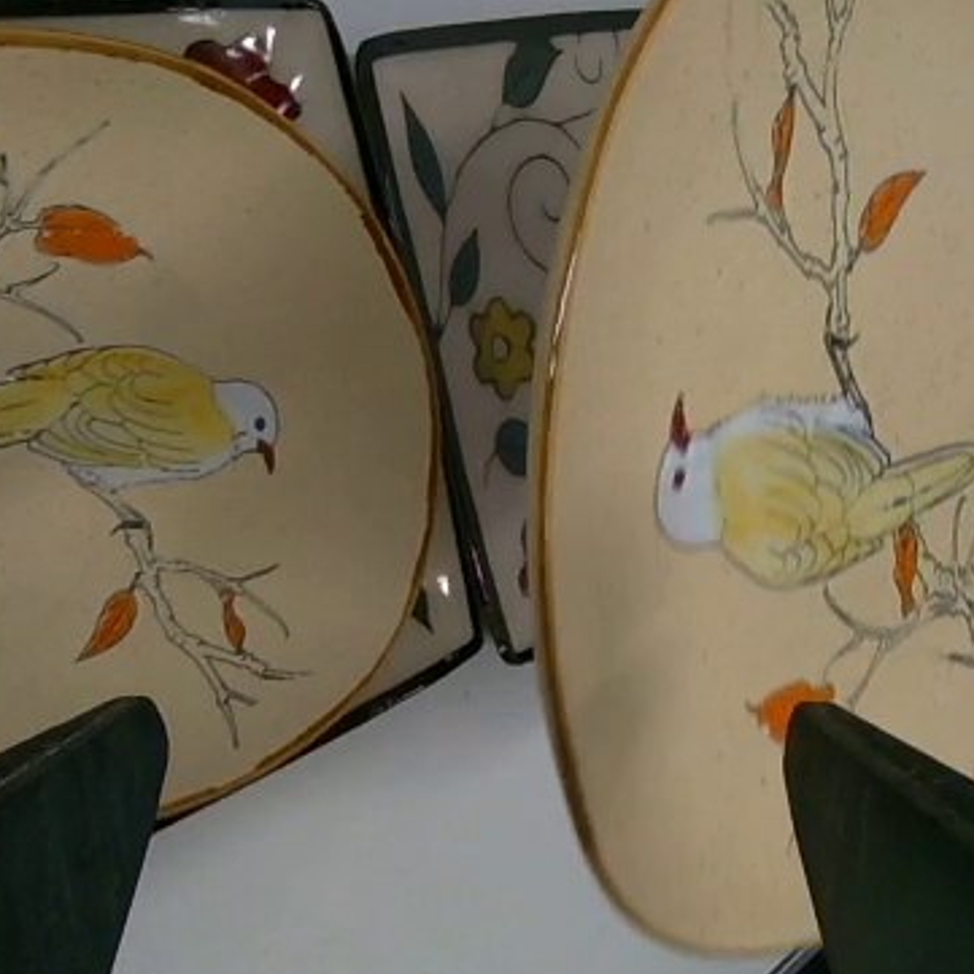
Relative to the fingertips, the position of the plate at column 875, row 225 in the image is higher.
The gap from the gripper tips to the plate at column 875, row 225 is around 4.9 in.
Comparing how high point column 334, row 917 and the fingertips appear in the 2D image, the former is lower.
